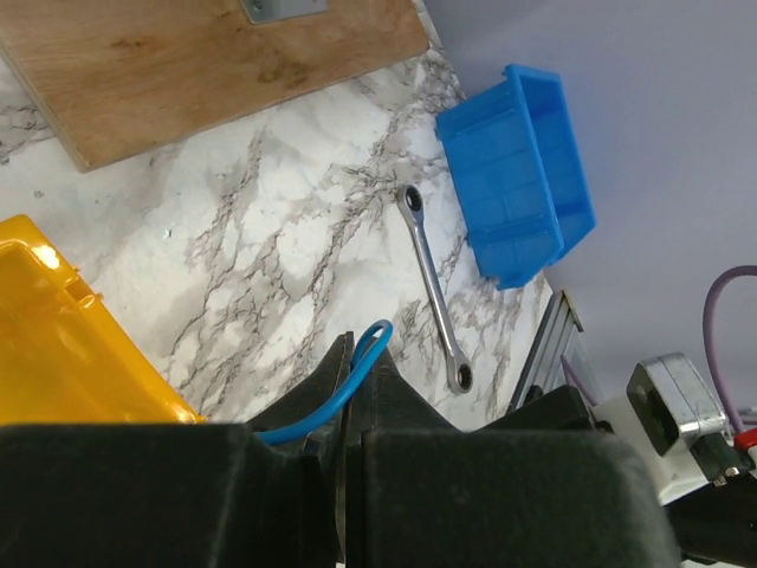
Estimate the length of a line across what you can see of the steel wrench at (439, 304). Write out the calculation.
True size ≈ 23.3 cm
Opposite edges: (406, 186), (464, 392)
Size in pixels = √((464 − 406)² + (392 − 186)²) = 214 px
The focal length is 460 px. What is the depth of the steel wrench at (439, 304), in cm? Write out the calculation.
Distance from the camera = focal length × true size ÷ size in pixels = 460 × 23.3 ÷ 214 = 50.1 cm
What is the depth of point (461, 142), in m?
0.551
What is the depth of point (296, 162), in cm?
38.7
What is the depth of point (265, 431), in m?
0.074
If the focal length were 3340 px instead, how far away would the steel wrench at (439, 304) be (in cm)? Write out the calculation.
Distance from the camera = focal length × true size ÷ size in pixels = 3340 × 23.3 ÷ 214 = 363.7 cm
